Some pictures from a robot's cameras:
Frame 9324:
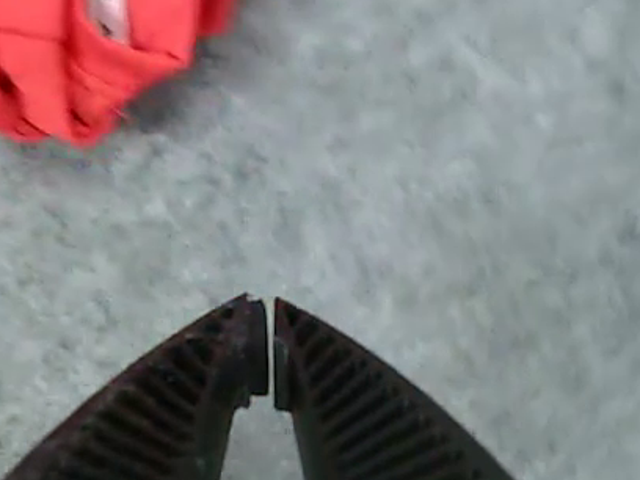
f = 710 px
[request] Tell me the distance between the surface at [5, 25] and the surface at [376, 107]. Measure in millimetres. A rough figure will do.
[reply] 110 millimetres
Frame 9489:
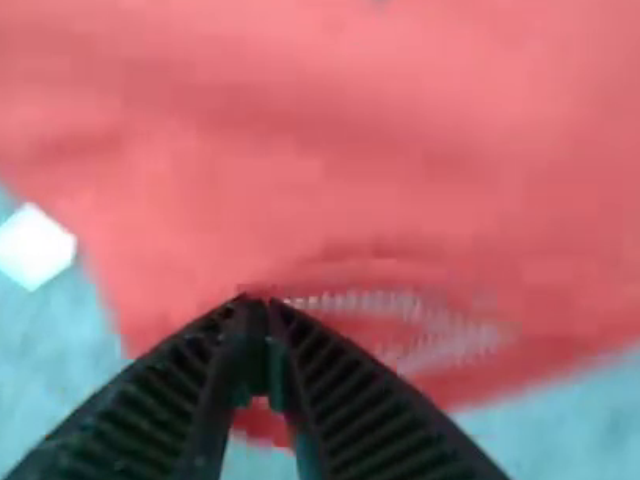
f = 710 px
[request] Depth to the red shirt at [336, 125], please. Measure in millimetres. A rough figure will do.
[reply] 161 millimetres
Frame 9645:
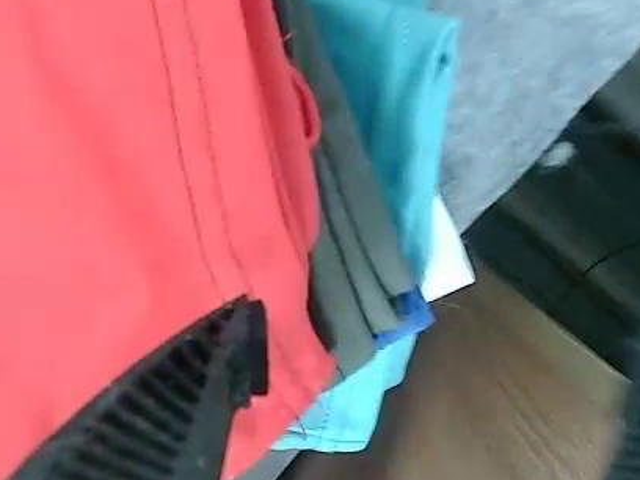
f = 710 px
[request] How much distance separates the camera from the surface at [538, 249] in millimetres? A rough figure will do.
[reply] 1071 millimetres
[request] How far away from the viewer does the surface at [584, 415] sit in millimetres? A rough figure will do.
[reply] 327 millimetres
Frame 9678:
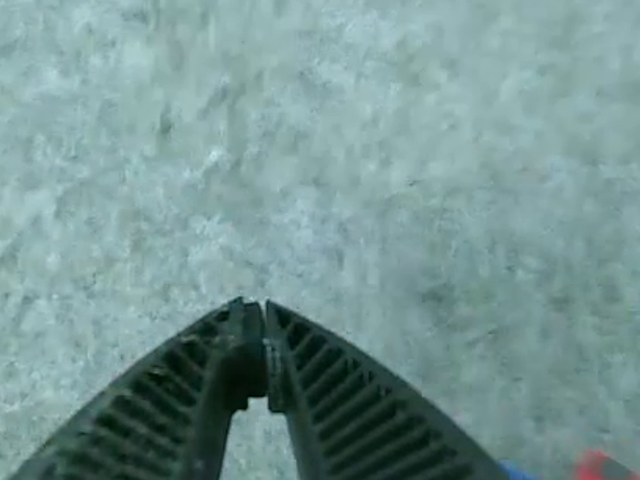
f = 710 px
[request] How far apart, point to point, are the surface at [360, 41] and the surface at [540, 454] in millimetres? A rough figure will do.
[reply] 145 millimetres
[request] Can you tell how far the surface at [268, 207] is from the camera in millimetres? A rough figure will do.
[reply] 227 millimetres
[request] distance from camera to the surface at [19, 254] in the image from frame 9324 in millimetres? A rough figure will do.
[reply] 223 millimetres
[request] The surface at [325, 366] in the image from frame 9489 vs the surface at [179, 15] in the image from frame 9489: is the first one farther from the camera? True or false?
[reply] False
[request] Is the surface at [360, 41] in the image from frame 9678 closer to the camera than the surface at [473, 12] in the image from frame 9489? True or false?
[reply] False
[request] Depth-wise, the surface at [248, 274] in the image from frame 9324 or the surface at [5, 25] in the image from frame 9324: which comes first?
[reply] The surface at [5, 25] in the image from frame 9324
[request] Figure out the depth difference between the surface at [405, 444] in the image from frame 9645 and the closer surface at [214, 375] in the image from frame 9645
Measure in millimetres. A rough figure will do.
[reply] 276 millimetres
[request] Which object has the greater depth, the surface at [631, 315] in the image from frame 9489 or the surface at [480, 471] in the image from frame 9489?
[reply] The surface at [631, 315] in the image from frame 9489
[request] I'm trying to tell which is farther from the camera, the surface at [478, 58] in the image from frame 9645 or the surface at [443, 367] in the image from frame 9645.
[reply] The surface at [443, 367] in the image from frame 9645
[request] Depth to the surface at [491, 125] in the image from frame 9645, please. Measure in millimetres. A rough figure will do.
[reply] 277 millimetres
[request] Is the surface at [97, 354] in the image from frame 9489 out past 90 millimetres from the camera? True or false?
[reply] True
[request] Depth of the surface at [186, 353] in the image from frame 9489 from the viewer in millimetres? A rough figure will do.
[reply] 115 millimetres
